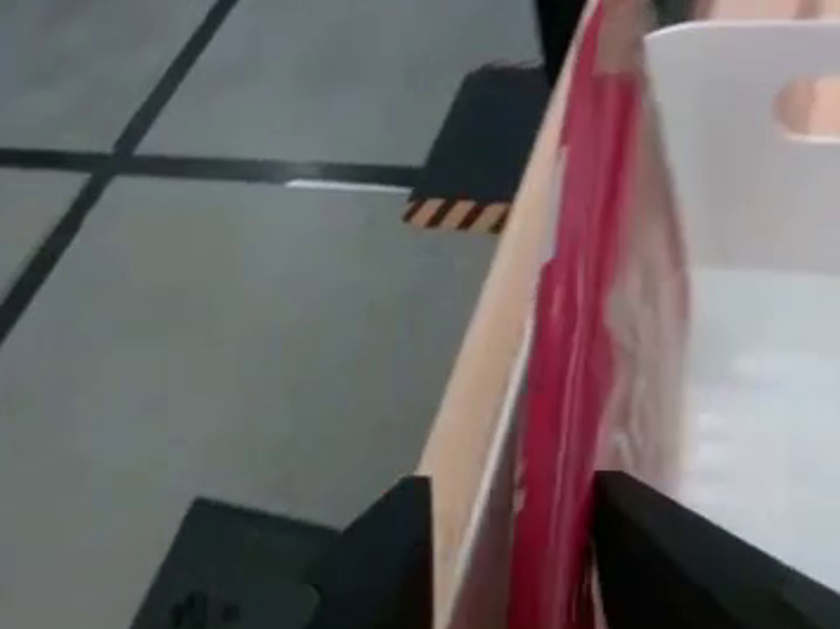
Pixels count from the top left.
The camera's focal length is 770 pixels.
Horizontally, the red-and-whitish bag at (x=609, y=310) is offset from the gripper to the right.
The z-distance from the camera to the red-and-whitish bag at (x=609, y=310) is 12 centimeters.
